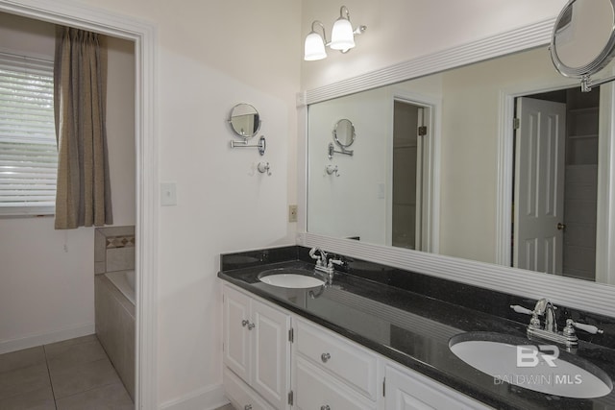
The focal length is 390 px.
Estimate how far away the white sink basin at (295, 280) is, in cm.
222.5
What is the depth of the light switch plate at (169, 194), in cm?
203.9
